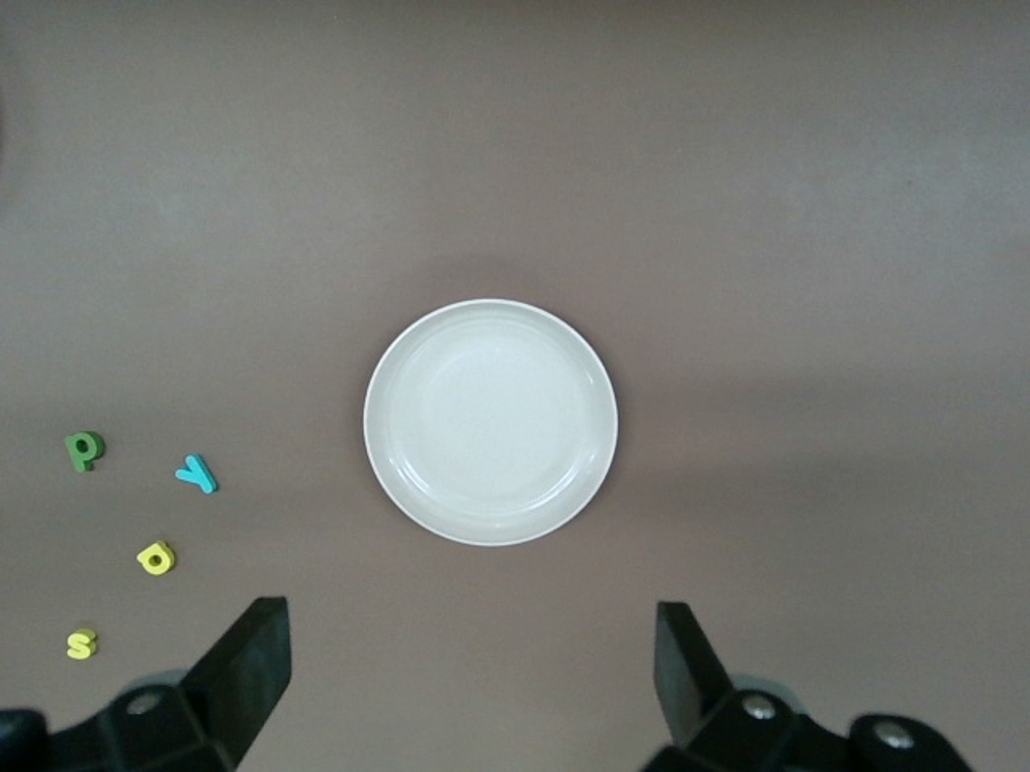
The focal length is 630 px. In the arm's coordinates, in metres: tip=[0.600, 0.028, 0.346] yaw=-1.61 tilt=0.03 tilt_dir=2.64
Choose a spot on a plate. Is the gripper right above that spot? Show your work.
Plate: at (491, 417)
Going straight down, the gripper lands at: (508, 400)
Offset right in the picture ~ -0.013 m
Offset up in the picture ~ -0.014 m
Picture right, in the arm's axes = (cos(yaw), sin(yaw)) = (cos(-1.61), sin(-1.61)) = (-0.039, -0.999)
Picture up, in the arm's axes = (-sin(yaw), cos(yaw)) = (0.999, -0.039)
Move = offset right * picture right + offset up * picture up = -0.013 * (-0.039, -0.999) + (-0.014) * (0.999, -0.039) = (-0.013, 0.014) m
Goal = tip + move = (0.600, 0.028) + (-0.013, 0.014) = (0.587, 0.042) m
Length of the move = sqrt((-0.013)**2 + 0.014**2) = 0.019 m
Lined up (within 0.02 m)? 0.019 < 0.02, so yes
